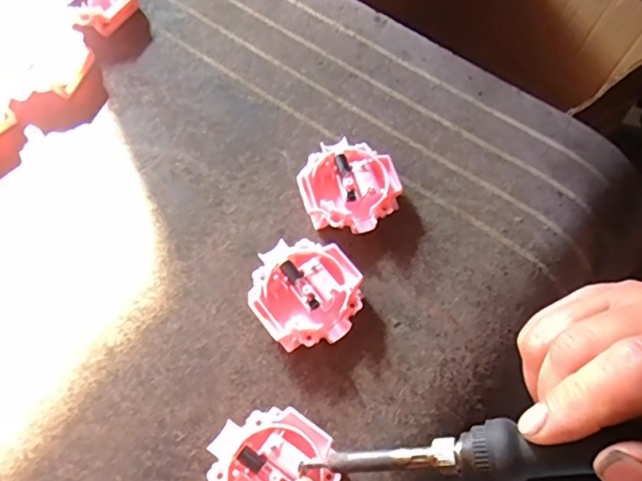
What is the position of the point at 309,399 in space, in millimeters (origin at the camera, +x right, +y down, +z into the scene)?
(-5, 74, 256)

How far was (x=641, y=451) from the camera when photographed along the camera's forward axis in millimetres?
168

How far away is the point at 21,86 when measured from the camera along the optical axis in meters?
0.320

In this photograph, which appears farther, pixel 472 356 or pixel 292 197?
pixel 292 197

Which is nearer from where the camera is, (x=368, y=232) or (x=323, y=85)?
(x=368, y=232)

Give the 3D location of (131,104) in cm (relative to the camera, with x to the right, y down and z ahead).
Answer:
(-11.2, -8.1, 32.9)

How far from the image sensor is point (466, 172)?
31.4 centimetres

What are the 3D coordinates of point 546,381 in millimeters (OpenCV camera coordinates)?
(83, 52, 200)

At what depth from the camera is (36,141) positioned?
0.313 metres

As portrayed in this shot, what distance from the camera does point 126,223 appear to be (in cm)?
29.3

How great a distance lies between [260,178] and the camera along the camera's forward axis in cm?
30.9

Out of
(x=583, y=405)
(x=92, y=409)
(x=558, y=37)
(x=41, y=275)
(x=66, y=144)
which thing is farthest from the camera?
(x=558, y=37)

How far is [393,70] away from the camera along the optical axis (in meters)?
0.348

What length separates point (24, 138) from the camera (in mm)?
315

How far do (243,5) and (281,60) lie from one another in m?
0.054

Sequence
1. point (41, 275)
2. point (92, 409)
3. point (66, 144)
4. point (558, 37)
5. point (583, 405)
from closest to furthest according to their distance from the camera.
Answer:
1. point (583, 405)
2. point (92, 409)
3. point (41, 275)
4. point (66, 144)
5. point (558, 37)

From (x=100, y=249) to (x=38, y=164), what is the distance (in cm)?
6.7

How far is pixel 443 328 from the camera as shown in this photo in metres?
0.272

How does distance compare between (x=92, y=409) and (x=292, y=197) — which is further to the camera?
(x=292, y=197)

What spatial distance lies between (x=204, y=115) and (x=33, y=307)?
0.461 ft

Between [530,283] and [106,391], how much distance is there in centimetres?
21.7

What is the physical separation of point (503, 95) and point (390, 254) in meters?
0.136

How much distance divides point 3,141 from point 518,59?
0.770 m
